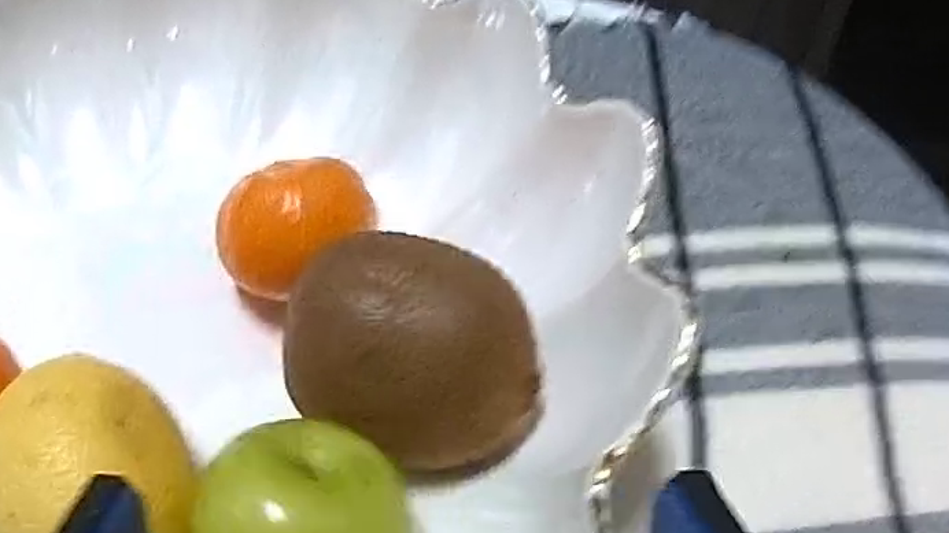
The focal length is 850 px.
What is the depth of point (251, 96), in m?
0.288
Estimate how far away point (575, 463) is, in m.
0.176
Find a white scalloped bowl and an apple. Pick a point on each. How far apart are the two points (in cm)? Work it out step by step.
White scalloped bowl: pixel (29, 165), depth ≈ 28.1 cm
Apple: pixel (303, 529), depth ≈ 16.2 cm
Difference across the image ≈ 14.3 cm
Depth difference = 28.1 - 16.2 = 11.9 cm
Distance = √(difference across the image² + depth difference²) = √(14.3² + 11.9²) = 18.6 cm
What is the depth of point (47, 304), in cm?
26.1
